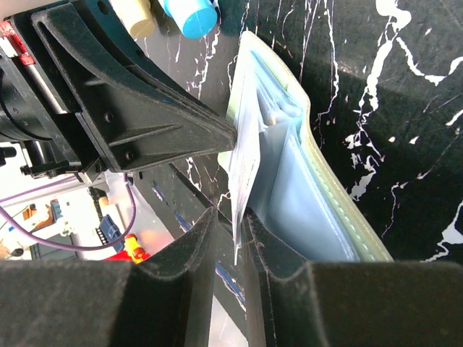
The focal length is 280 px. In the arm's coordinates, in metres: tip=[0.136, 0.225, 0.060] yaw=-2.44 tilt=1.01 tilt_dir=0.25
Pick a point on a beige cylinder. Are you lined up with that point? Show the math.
Beige cylinder: pixel (134, 14)
Going straight down, the gripper lands at: (293, 187)
Offset right in the image ≈ -0.174 m
Offset up in the image ≈ 0.098 m
Image right, in the arm's axes = (cos(yaw), sin(yaw)) = (cos(-2.44), sin(-2.44)) = (-0.764, -0.645)
Image up, in the arm's axes = (-sin(yaw), cos(yaw)) = (0.645, -0.764)
Move = offset right * image right + offset up * image up = -0.174 * (-0.764, -0.645) + 0.098 * (0.645, -0.764) = (0.196, 0.037) m
New position = tip + move = (0.136, 0.225) + (0.196, 0.037) = (0.332, 0.262) m
Length of the move = sqrt(0.196^2 + 0.037^2) = 0.199 m
Lined up (within 0.02 m)? 0.199 >= 0.02, so no
